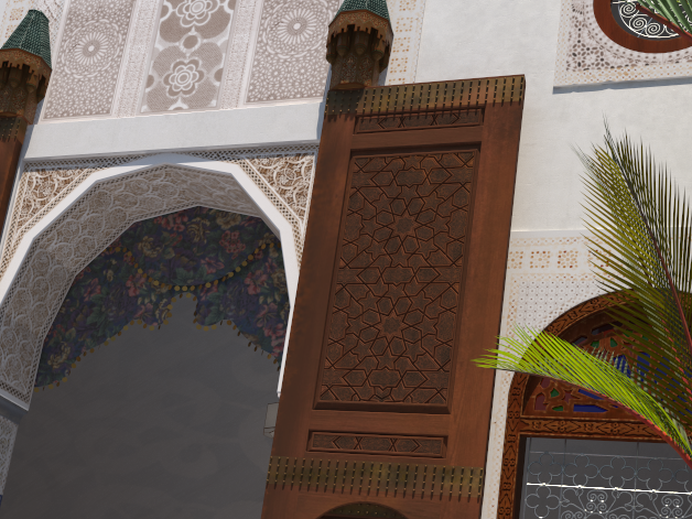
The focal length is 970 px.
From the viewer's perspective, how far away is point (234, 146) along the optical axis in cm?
312

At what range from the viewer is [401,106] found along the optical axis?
9.63ft

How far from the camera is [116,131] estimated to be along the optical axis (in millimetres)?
3282

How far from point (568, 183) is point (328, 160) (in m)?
0.68

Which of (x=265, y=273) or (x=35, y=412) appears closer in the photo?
(x=265, y=273)

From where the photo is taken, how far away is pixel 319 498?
96.2 inches

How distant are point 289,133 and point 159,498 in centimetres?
284

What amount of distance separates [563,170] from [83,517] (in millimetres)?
3656

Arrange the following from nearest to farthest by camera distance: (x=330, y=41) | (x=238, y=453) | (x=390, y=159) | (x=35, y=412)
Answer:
1. (x=390, y=159)
2. (x=330, y=41)
3. (x=238, y=453)
4. (x=35, y=412)

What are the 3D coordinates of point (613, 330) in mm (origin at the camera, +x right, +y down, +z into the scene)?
(689, 184, 2548)

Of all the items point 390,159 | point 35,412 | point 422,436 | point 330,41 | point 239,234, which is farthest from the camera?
point 35,412

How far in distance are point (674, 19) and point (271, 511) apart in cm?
149

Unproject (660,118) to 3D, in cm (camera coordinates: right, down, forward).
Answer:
(84, -36, 276)

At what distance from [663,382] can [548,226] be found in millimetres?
1009

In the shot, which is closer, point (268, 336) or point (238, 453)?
point (268, 336)

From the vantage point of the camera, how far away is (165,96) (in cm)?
330

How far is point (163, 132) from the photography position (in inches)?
127

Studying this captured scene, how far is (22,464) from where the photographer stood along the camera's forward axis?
18.2 feet

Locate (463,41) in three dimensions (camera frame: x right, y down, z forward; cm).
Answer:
(34, -62, 307)

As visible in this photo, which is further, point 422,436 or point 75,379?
point 75,379

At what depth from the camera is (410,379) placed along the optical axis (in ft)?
8.32

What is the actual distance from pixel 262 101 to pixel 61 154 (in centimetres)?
71

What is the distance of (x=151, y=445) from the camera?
17.6 ft
